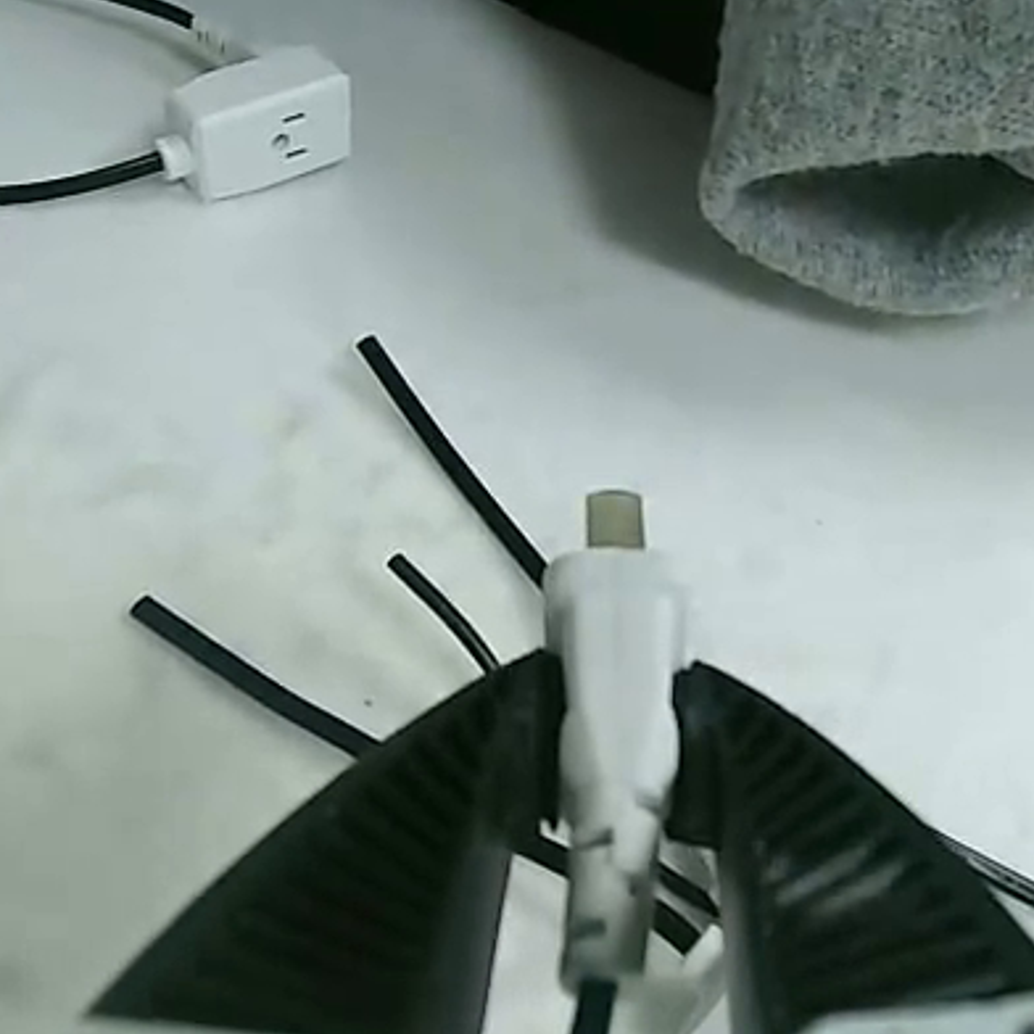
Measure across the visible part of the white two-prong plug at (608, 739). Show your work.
Physical span ≈ 1.2 cm
Endpoints: (559, 742), (672, 737)
Apparent span = √((672 - 559)² + (742 - 737)²) = 113 px
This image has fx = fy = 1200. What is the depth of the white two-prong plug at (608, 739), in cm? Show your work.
Depth = focal length · physical span / apparent span = 1200 · 1.2 / 113 = 12.7 cm
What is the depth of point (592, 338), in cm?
36.0
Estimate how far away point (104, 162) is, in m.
0.355
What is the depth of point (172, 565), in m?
0.270
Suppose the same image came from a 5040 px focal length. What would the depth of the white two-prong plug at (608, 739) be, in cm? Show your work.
Depth = focal length · physical span / apparent span = 5040 · 1.2 / 113 = 53.5 cm
